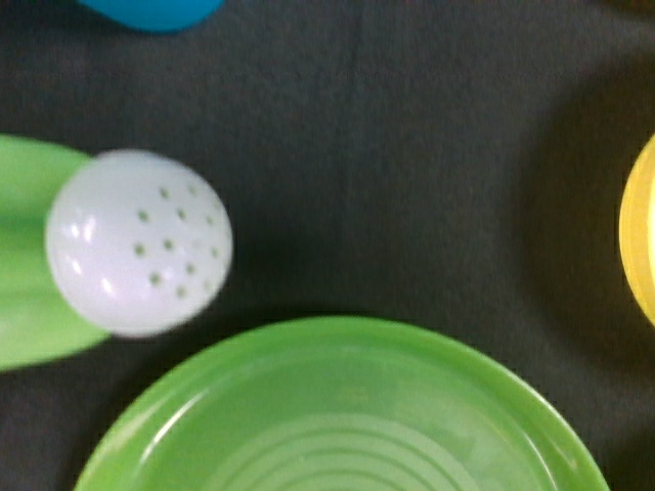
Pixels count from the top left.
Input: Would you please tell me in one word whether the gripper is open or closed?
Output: Unclear
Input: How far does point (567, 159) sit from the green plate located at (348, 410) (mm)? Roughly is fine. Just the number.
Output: 116
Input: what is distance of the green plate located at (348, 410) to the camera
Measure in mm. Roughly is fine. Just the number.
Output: 217
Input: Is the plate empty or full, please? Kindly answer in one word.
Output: Empty
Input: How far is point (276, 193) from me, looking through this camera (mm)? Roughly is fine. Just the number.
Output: 219
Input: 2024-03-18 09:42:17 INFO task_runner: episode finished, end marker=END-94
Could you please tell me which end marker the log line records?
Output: The log line records the end marker END-94.
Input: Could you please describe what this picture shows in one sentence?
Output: A green plate, a white rounded object with small holes next to something light green, and partly visible blue and yellow items are on a dark cloth-like surface.
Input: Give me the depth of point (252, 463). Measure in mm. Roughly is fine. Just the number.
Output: 217
